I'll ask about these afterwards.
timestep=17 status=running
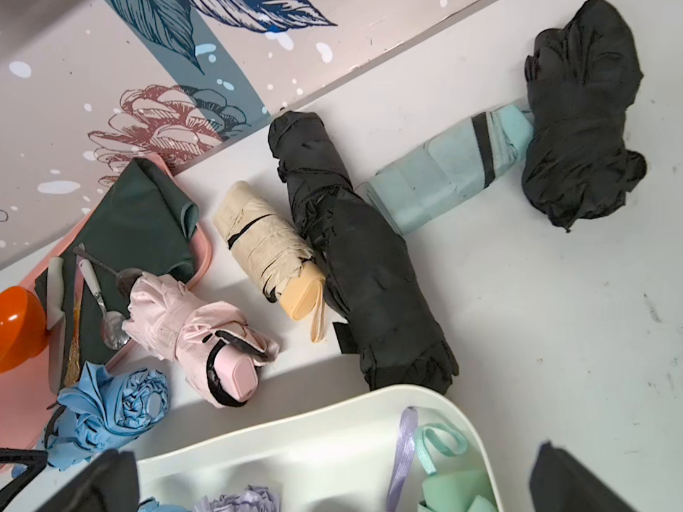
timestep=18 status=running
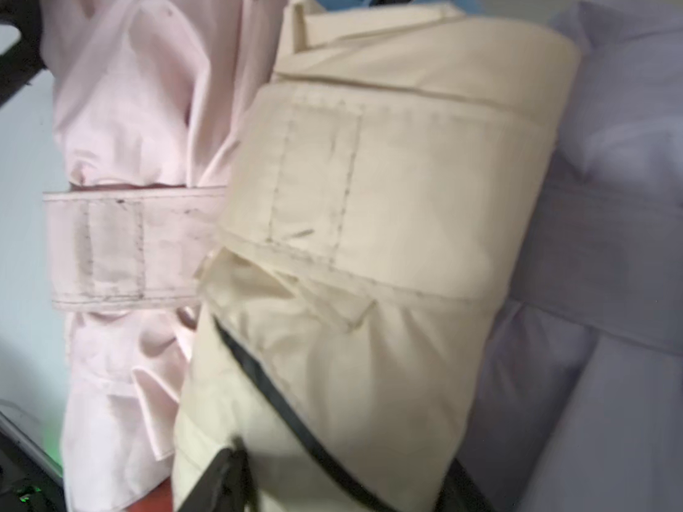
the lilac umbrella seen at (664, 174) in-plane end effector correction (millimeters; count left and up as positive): -70, 59
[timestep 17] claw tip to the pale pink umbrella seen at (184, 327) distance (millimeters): 342
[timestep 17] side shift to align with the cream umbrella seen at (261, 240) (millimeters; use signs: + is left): 74
